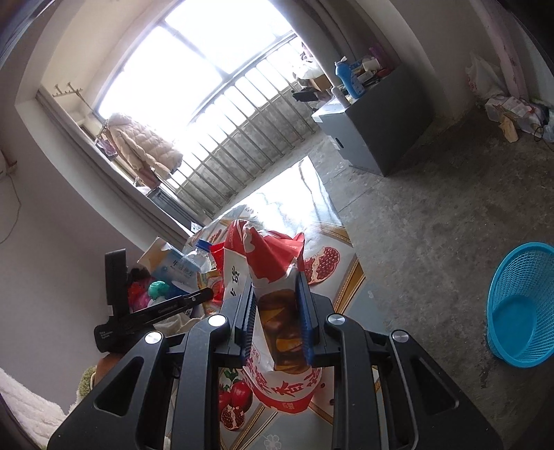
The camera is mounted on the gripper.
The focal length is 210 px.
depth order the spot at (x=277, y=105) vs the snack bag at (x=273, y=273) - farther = The spot at (x=277, y=105).
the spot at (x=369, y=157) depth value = 954 mm.
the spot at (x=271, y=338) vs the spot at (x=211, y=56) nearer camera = The spot at (x=271, y=338).
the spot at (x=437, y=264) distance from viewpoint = 543 mm.
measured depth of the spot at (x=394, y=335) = 67 mm.
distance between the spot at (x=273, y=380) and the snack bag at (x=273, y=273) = 77 mm.
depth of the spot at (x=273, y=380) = 116 mm.
